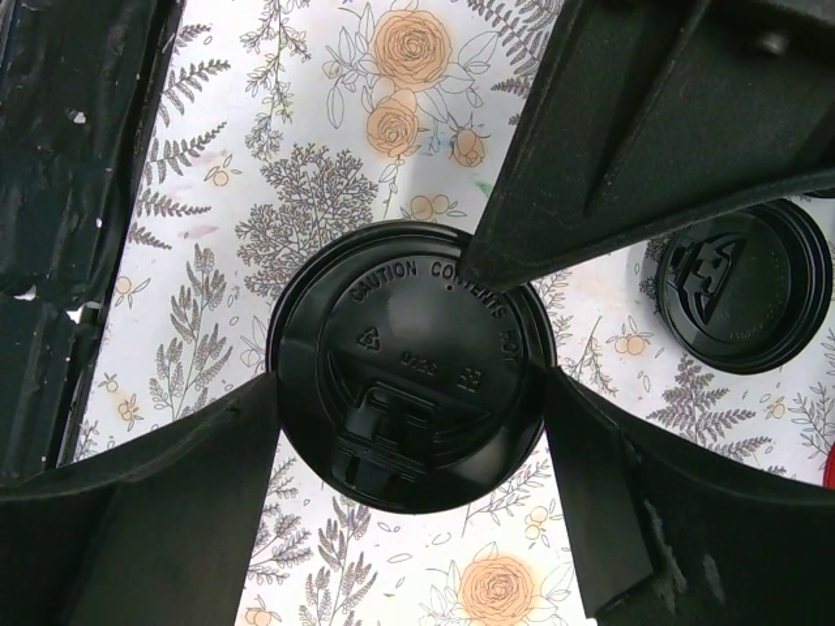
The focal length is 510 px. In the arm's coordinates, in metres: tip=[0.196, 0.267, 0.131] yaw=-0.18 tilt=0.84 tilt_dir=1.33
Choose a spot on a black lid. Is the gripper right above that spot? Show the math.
Black lid: at (744, 274)
Where the gripper would land: (413, 384)
Gap right in the picture: about 0.182 m
Gap up in the picture: about 0.039 m
Picture right, in the arm's axes = (cos(yaw), sin(yaw)) = (cos(-0.18), sin(-0.18)) = (0.984, -0.179)
Picture up, in the arm's axes = (-sin(yaw), cos(yaw)) = (0.179, 0.984)
Move = gap right * picture right + gap up * picture up = 0.182 * (0.984, -0.179) + 0.039 * (0.179, 0.984) = (0.186, 0.006) m
Goal = tip + move = (0.196, 0.267) + (0.186, 0.006) = (0.382, 0.273) m
Distance to move = sqrt(0.186^2 + 0.006^2) = 0.186 m
Lined up (within 0.02 m)? 0.186 >= 0.02, so no
